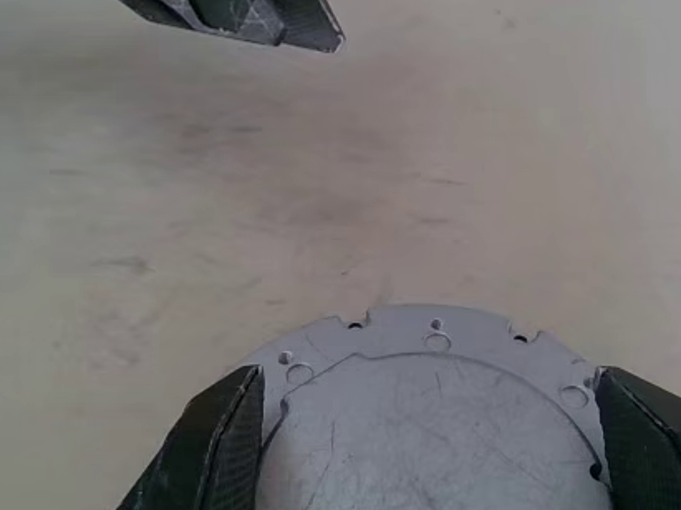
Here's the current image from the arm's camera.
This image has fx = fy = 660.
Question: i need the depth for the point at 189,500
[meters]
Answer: 0.07 m.

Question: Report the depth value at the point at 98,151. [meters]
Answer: 0.22 m.

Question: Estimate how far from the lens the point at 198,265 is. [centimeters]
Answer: 18 cm.

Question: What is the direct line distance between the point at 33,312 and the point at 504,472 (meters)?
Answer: 0.12 m.

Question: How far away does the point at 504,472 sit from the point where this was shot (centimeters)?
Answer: 9 cm.

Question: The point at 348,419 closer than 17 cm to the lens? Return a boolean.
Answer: True

